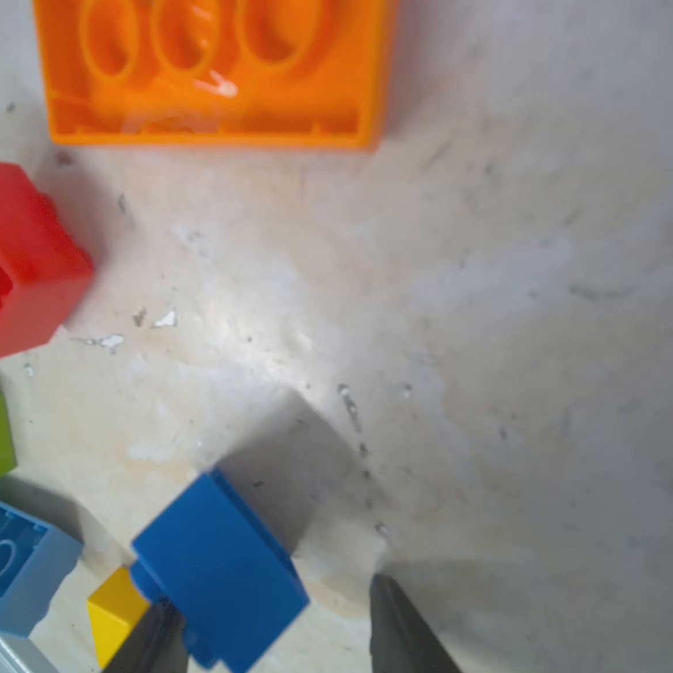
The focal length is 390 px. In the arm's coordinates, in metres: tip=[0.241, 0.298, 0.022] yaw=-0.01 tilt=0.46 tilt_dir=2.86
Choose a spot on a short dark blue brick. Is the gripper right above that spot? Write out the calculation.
Short dark blue brick: pixel (221, 569)
Spot straight below the gripper: (285, 588)
Offset right in the image ≈ -0.009 m
Offset up in the image ≈ 0.014 m
Image right, in the arm's axes = (cos(yaw), sin(yaw)) = (cos(-0.01), sin(-0.01)) = (1.000, -0.010)
Image up, in the arm's axes = (-sin(yaw), cos(yaw)) = (0.010, 1.000)
Move = offset right * image right + offset up * image up = -0.009 * (1.000, -0.010) + 0.014 * (0.010, 1.000) = (-0.009, 0.014) m
Goal = tip + move = (0.241, 0.298) + (-0.009, 0.014) = (0.232, 0.312) m
Distance to move = sqrt((-0.009)^2 + 0.014^2) = 0.017 m
Lined up (within 0.02 m)? 0.017 < 0.02, so yes
